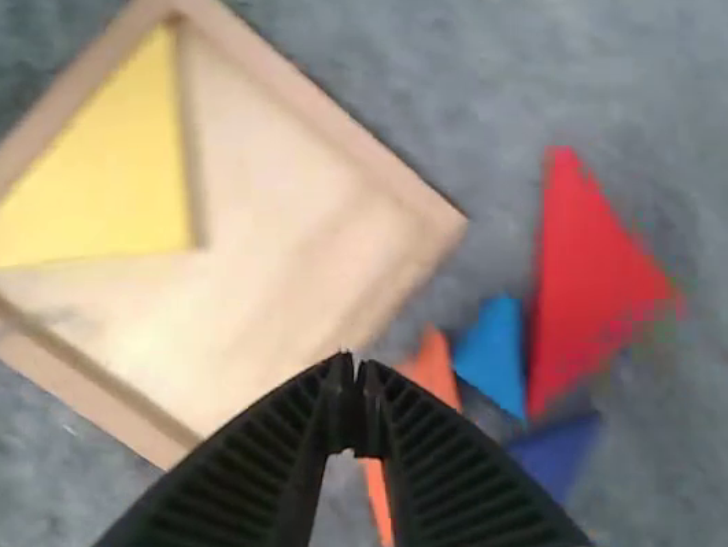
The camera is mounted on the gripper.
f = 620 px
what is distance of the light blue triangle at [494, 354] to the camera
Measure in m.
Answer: About 0.209 meters from the camera.
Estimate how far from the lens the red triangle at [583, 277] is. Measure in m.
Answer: Approximately 0.212 meters.
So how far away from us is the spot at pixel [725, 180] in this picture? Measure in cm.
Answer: It's 22.6 centimeters away.
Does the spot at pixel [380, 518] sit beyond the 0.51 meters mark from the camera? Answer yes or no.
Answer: No.
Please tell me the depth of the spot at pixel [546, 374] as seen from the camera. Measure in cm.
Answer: 21.1 centimeters, roughly.
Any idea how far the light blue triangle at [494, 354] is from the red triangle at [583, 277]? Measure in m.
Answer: Estimated: 0.042 meters.
